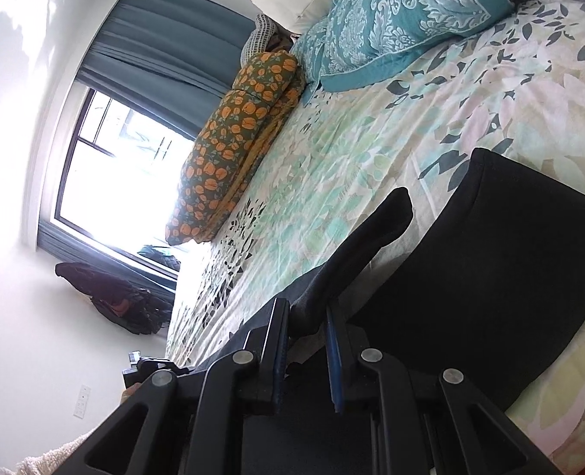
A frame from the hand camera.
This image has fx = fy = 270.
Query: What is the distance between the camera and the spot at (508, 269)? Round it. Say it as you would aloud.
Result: Four inches
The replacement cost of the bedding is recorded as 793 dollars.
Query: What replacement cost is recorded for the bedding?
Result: 793 dollars.
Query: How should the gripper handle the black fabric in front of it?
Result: It should grasp the fabric gently near an edge and lift it slowly to avoid stretching or snagging it.
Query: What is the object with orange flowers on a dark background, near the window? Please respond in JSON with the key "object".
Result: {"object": "pillow"}
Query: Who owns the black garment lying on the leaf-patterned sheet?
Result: The owner of the black garment cannot be determined from the photo.
